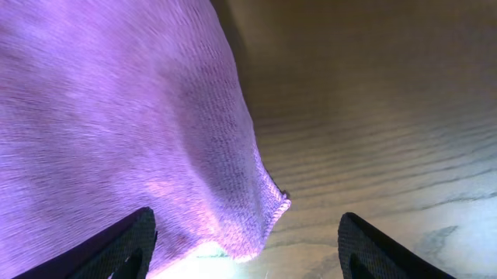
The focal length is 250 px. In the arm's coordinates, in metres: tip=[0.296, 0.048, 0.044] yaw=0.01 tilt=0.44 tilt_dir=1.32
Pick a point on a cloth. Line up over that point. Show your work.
Cloth: pixel (128, 138)
Going straight down, the gripper lands at: (237, 205)
Error right in the picture ≈ -0.060 m
Error up in the picture ≈ 0.035 m
Picture right, in the arm's axes = (cos(yaw), sin(yaw)) = (cos(0.01), sin(0.01)) = (1.000, 0.010)
Picture up, in the arm's axes = (-sin(yaw), cos(yaw)) = (-0.010, 1.000)
Move = error right × picture right + error up × picture up = -0.060 × (1.000, 0.010) + 0.035 × (-0.010, 1.000) = (-0.060, 0.034) m
New position = tip + move = (0.296, 0.048) + (-0.060, 0.034) = (0.236, 0.082) m
Length of the move = √((-0.060)² + 0.034²) = 0.069 m
Lined up before moving (within 0.02 m)? 0.069 ≥ 0.02, so no
